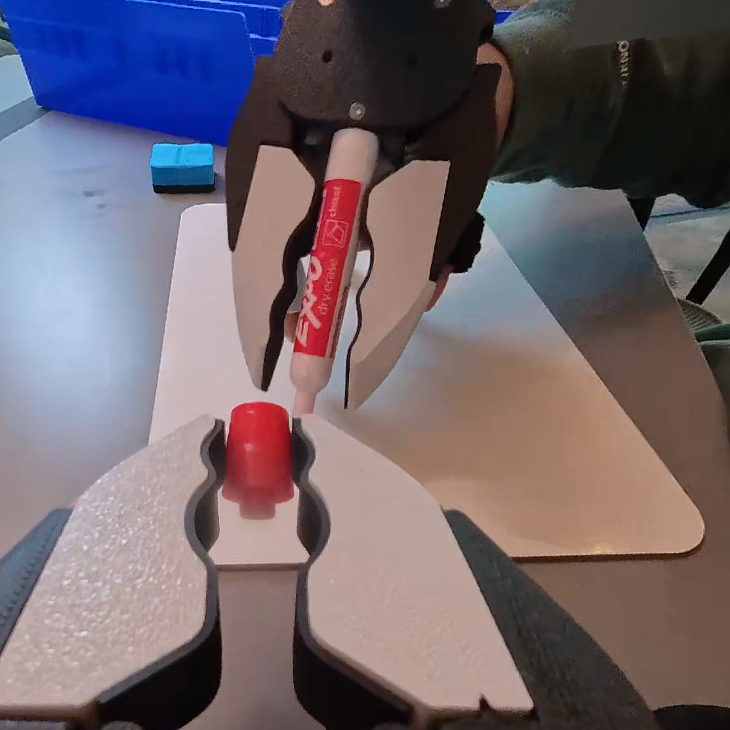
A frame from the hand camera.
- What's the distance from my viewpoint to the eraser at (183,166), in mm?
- Roughly 430 millimeters.
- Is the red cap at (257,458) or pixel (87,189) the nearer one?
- The closer one is the red cap at (257,458).
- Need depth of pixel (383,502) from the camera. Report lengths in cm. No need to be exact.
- I'd estimate 10 centimeters.
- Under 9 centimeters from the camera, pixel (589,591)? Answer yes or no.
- no
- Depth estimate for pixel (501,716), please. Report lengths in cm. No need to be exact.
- Pixel (501,716) sits about 6 centimeters away.
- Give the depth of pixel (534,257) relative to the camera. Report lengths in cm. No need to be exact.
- Estimated at 42 centimeters.
